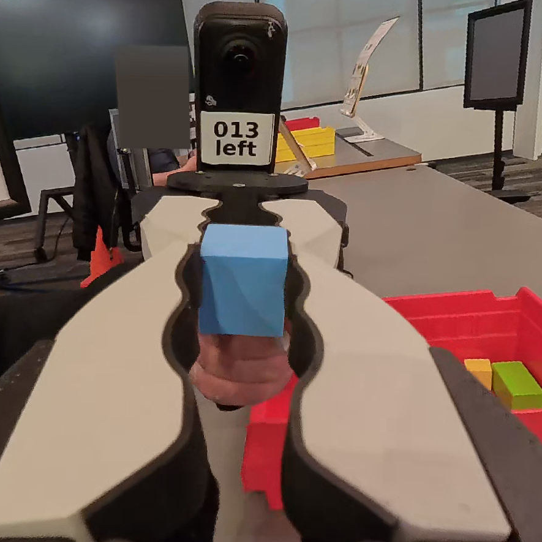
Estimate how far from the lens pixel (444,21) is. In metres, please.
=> 4.937m
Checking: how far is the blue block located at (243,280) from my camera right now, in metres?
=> 0.136m
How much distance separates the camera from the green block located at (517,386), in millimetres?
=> 495mm
